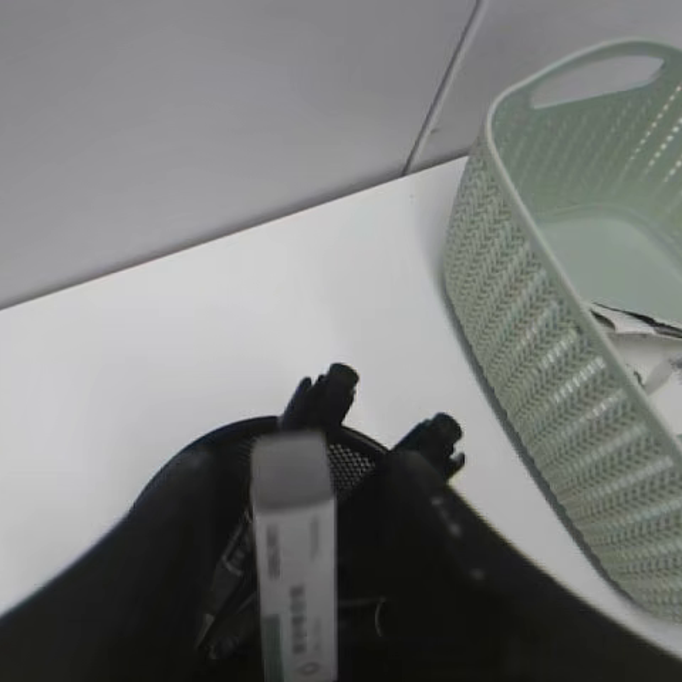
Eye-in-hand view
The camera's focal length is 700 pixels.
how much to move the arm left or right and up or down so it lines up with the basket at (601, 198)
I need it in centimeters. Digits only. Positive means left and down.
-15.6, -0.1

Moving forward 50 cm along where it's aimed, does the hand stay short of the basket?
no

